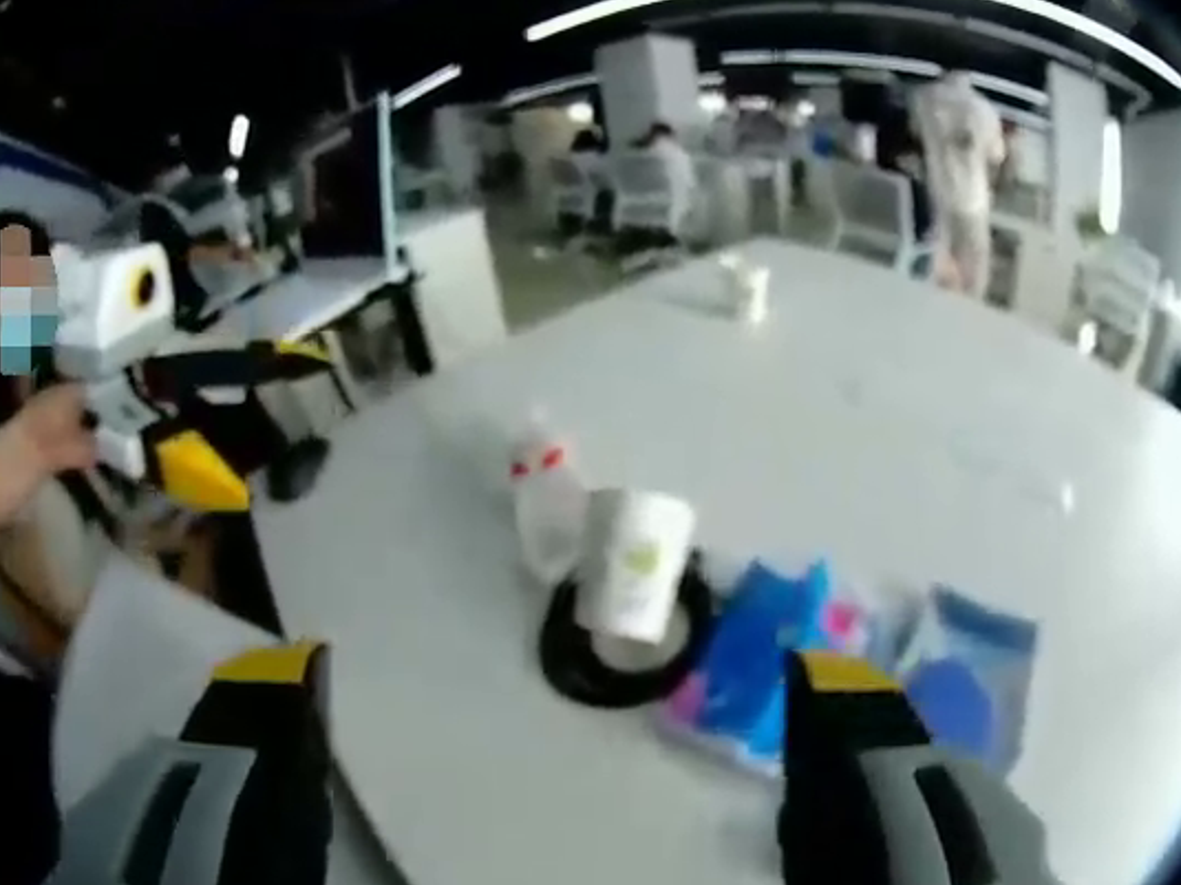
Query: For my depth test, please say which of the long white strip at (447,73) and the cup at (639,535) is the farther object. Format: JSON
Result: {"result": "long white strip"}
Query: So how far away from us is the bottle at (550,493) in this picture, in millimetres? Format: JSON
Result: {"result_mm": 336}
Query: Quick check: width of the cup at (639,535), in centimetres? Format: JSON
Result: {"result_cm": 5.8}
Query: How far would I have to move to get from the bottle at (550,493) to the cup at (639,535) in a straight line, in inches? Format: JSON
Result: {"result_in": 3.8}
